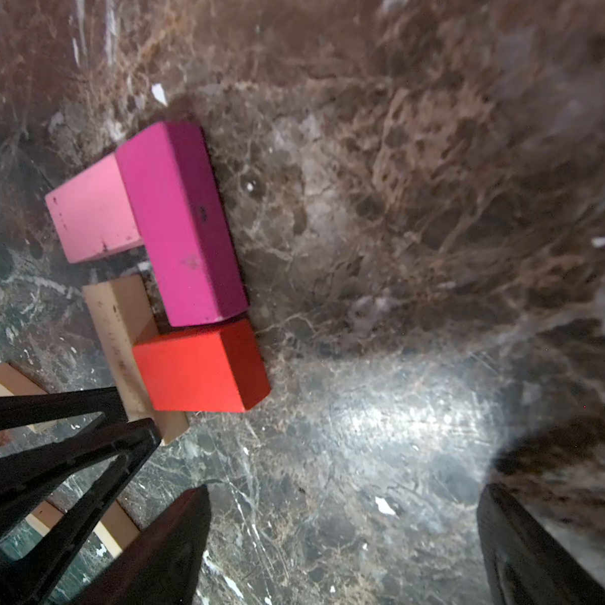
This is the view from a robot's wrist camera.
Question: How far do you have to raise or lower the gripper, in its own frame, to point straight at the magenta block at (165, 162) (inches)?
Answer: up 3.1 inches

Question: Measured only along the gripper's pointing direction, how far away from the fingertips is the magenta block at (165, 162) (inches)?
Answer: 2.0 inches

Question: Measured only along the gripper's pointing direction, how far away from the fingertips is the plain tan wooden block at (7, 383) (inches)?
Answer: 5.8 inches

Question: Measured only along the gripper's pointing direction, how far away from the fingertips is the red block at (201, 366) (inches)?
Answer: 1.6 inches

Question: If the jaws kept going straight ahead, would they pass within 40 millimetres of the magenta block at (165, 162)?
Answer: no

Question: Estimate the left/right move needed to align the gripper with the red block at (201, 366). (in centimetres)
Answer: left 5.2 centimetres

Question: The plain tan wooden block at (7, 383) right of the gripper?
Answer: no

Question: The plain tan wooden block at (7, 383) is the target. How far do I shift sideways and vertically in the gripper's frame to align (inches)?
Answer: left 10.3 inches; down 3.0 inches

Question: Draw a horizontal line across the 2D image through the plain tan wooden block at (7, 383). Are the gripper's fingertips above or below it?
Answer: below

